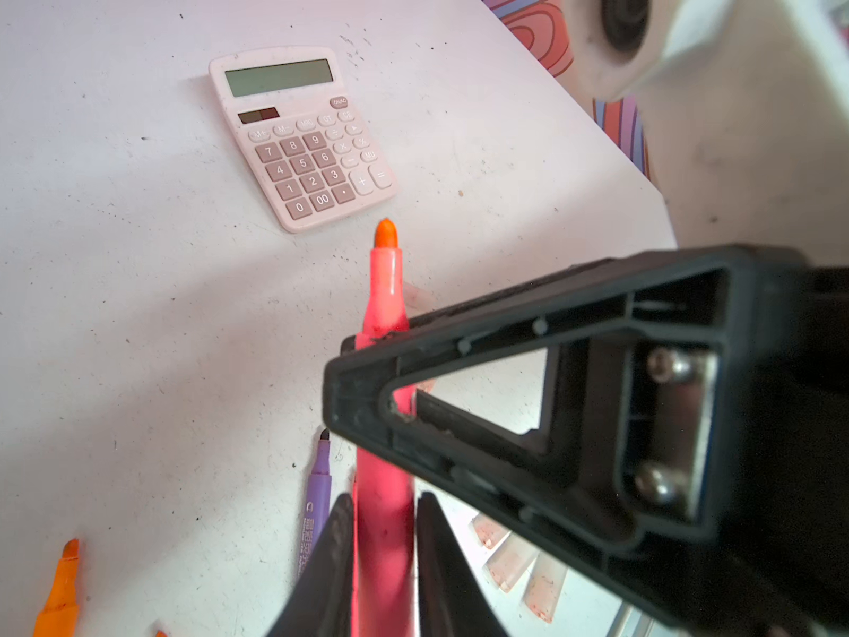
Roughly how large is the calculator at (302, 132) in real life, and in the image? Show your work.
Real size ≈ 15.0 cm
Opposite edges: (262, 49), (342, 216)
Size in the image = √((342 − 262)² + (216 − 49)²) = 185 px
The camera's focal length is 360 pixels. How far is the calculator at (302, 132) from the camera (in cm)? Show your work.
Distance = focal length × real size ÷ size in the image = 360 × 15.0 ÷ 185 = 29.2 cm
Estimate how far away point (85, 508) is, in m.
0.188
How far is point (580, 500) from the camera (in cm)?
7.8
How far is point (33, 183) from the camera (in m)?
0.245
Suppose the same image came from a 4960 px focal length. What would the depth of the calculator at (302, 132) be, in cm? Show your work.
Distance = focal length × real size ÷ size in the image = 4960 × 15.0 ÷ 185 = 402.2 cm
